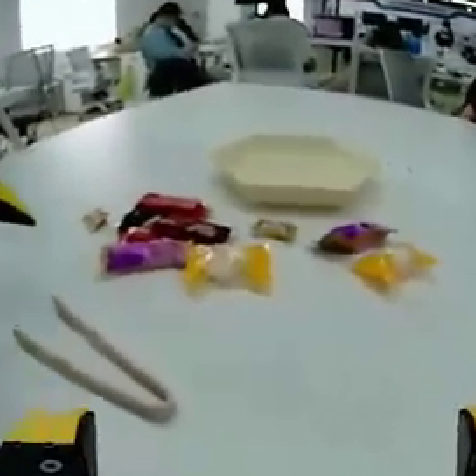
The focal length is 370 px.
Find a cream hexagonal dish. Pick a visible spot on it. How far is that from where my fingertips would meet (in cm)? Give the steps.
Where the fingertips would meet: at (308, 393), depth ~ 12.8 cm
Cream hexagonal dish: at (312, 172), depth ~ 49.5 cm
Ahead = object depth - fingertip depth = 49.5 - 12.8 = 36.7 cm
Right of the fingertips ~ 3.6 cm
Down from the fingertips ~ -15.1 cm
Total distance = sqrt(ahead**2 + right**2 + down**2) = sqrt(36.7**2 + 3.6**2 + (-15.1)**2) = 39.8 cm
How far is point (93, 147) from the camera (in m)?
0.605
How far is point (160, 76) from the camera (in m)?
2.446
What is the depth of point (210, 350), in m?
0.243
